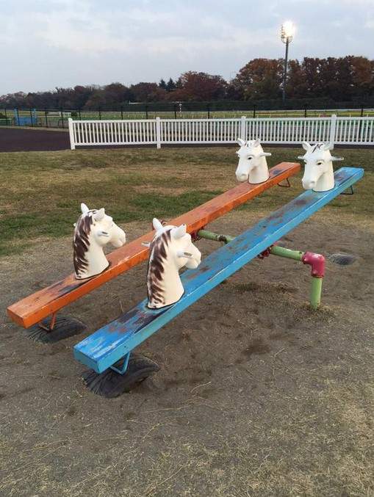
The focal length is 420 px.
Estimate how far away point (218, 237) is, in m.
4.29
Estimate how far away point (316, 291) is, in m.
3.56
